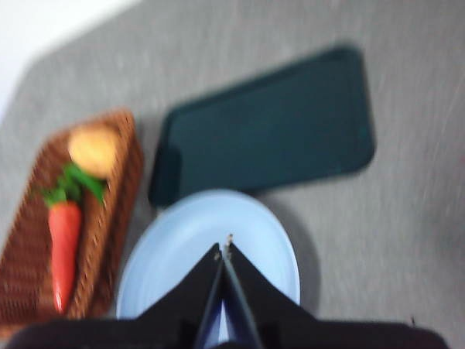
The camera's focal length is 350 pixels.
Lateral offset, tool tip to the potato (inches)? Use a full sentence. The left-right offset of the potato with respect to the end effector is 6.4 inches to the left.
The gripper must shift which way to line up with the light blue plate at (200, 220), left or right? Use a full sentence. With respect to the fingers, the light blue plate is located on the left.
What distance along the pointing axis separates the jaws from the potato (inches)? Use a full sentence. Moving straight along its axis, the tool tip reaches the level of the potato after 12.4 inches.
In the direction the gripper is pointing, how far off is the light blue plate (inches)? Use a full sentence. For the fingertips to be even with the light blue plate, the arm must advance 8.9 inches.
